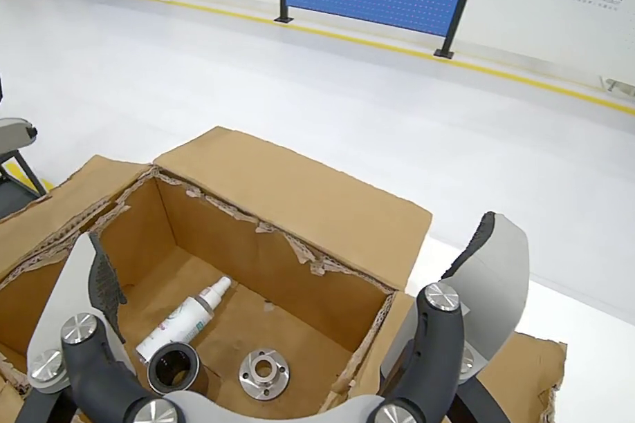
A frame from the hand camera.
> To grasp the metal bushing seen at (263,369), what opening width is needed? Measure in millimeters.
About 56 mm.
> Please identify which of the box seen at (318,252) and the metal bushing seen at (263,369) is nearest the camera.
The box.
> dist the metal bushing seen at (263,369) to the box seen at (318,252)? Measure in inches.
About 6.7 in.
